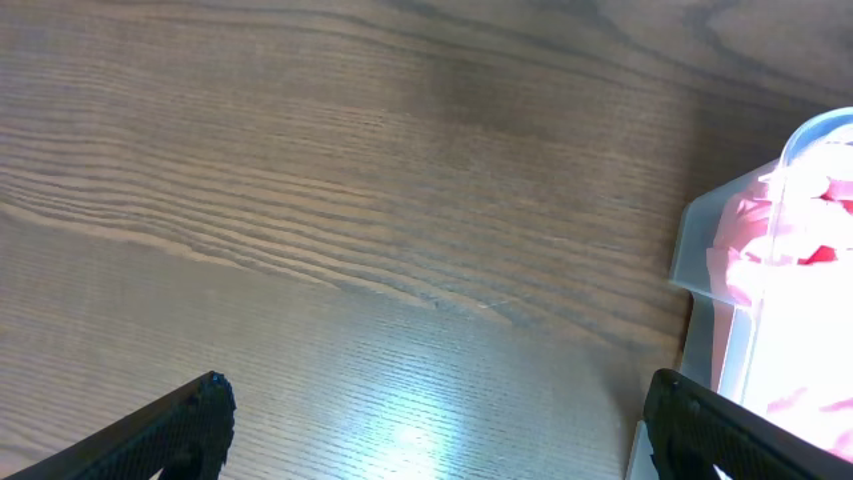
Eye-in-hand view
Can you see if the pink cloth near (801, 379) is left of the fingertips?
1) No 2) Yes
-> 1
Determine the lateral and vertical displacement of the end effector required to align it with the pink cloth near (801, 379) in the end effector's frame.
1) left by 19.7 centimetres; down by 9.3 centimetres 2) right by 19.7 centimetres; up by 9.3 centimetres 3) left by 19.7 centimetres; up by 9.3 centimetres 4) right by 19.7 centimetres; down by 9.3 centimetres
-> 4
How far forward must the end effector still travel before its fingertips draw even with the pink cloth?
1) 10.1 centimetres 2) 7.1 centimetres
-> 1
